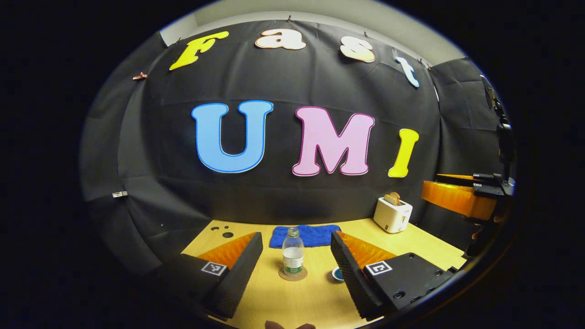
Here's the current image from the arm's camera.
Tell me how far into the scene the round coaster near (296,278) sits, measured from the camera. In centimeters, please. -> 32.4 cm
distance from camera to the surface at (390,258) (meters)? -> 0.065 m
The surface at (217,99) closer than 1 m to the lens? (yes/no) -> Yes
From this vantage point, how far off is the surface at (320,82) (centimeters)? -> 48.7 cm
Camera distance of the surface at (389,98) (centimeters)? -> 52.9 cm
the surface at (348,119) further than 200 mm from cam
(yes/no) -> Yes
